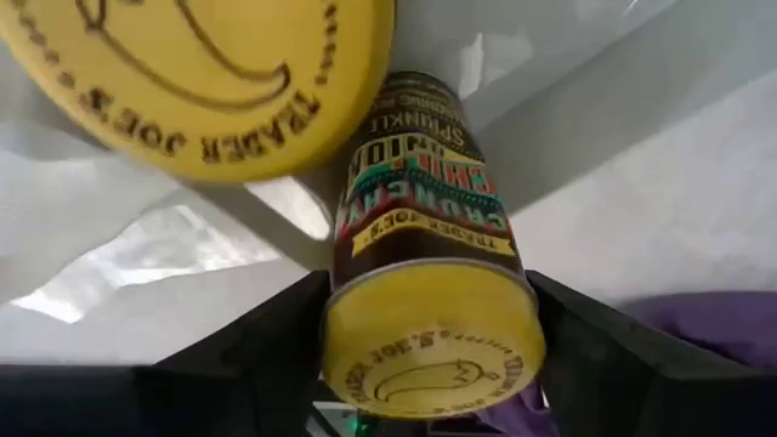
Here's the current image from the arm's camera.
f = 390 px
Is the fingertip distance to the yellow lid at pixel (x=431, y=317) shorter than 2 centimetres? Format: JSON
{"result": false}

